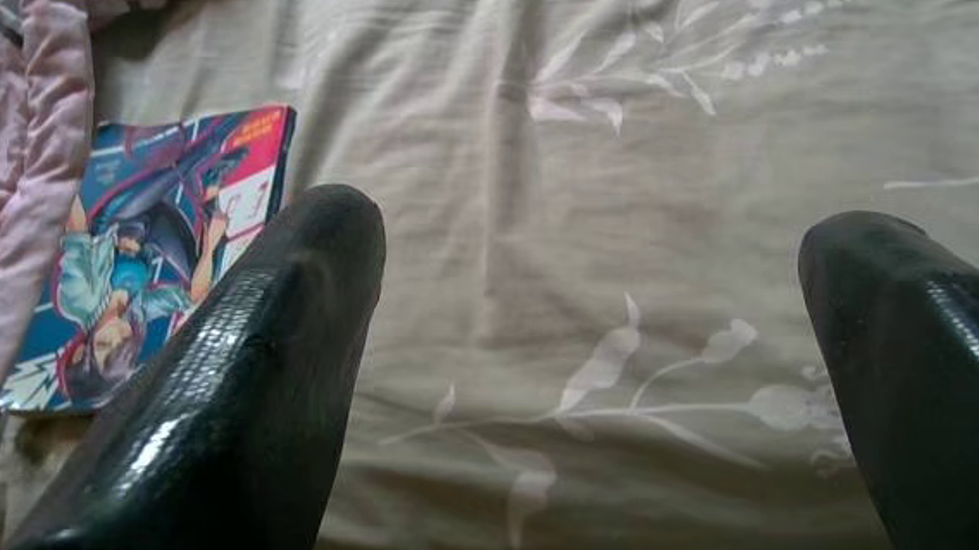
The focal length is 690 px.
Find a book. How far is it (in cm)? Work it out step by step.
Position in the image: (152, 225)
Edge pixels: (96, 410), (207, 116)
Apparent size = √((207 − 96)² + (410 − 116)²) = 314 px
Actual size ≈ 21.0 cm
Depth = focal length × actual size ÷ apparent size = 690 × 21.0 ÷ 314 = 46.1 cm
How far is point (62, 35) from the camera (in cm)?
52.2
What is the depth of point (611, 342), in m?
0.366
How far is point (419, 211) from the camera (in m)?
0.433
